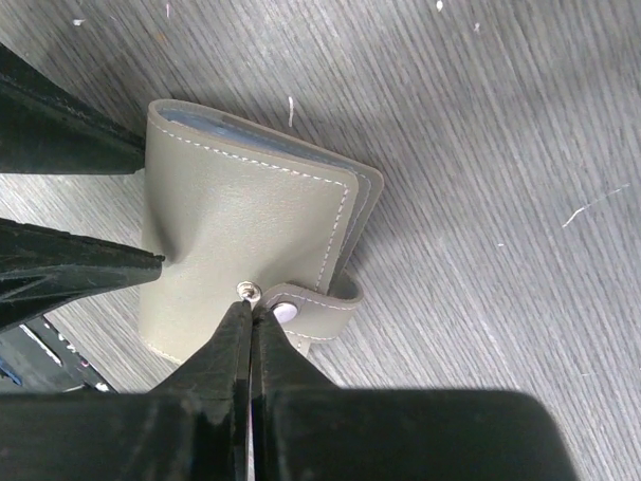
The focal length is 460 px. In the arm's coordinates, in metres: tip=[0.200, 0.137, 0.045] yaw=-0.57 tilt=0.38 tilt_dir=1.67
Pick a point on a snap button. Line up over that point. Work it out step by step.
Snap button: pixel (290, 314)
Spot straight below the gripper: (257, 301)
Gap right in the picture ~ 0.012 m
Gap up in the picture ~ 0.001 m
Picture right, in the arm's axes = (cos(yaw), sin(yaw)) = (cos(-0.57), sin(-0.57)) = (0.842, -0.540)
Picture up, in the arm's axes = (-sin(yaw), cos(yaw)) = (0.540, 0.842)
Move = gap right * picture right + gap up * picture up = 0.012 * (0.842, -0.540) + 0.001 * (0.540, 0.842) = (0.011, -0.006) m
New position = tip + move = (0.200, 0.137) + (0.011, -0.006) = (0.211, 0.131) m
Length of the move = sqrt(0.011**2 + (-0.006)**2) = 0.013 m
Lined up already (within 0.02 m)? 0.013 < 0.02, so yes
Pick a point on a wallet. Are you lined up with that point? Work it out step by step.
Wallet: pixel (261, 201)
Spot straight below the gripper: (257, 301)
Gap right in the picture ~ 0.001 m
Gap up in the picture ~ 0.037 m
Picture right, in the arm's axes = (cos(yaw), sin(yaw)) = (cos(-0.57), sin(-0.57)) = (0.842, -0.540)
Picture up, in the arm's axes = (-sin(yaw), cos(yaw)) = (0.540, 0.842)
Move = gap right * picture right + gap up * picture up = 0.001 * (0.842, -0.540) + 0.037 * (0.540, 0.842) = (0.021, 0.031) m
New position = tip + move = (0.200, 0.137) + (0.021, 0.031) = (0.221, 0.168) m
Length of the move = sqrt(0.021**2 + 0.031**2) = 0.037 m
Lined up (within 0.02 m)? 0.037 >= 0.02, so no
